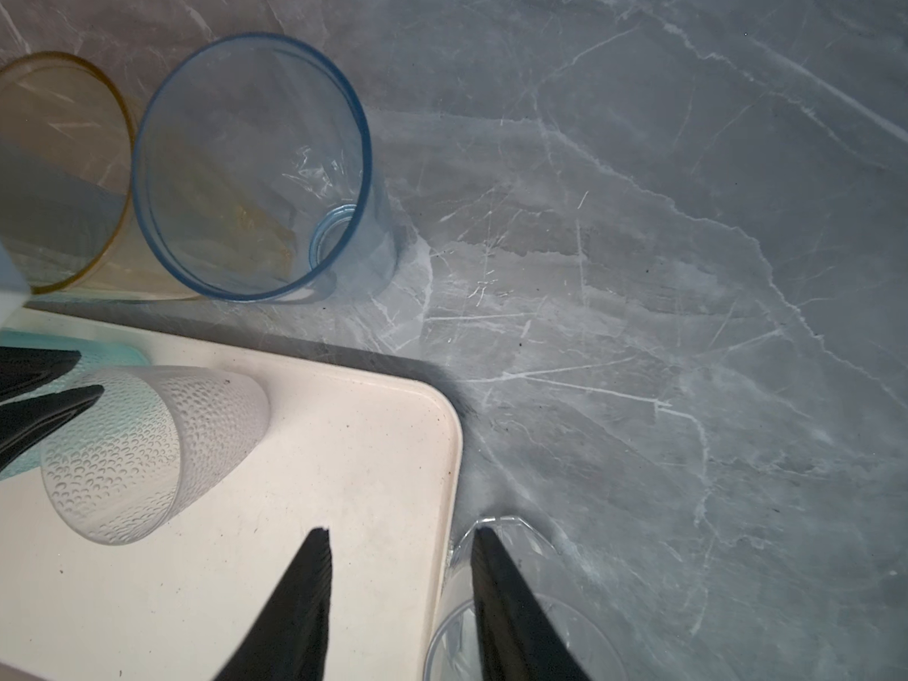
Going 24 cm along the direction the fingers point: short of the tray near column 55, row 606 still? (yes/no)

No.

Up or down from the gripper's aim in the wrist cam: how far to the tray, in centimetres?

down by 22.3

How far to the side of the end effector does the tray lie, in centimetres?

left by 26.8

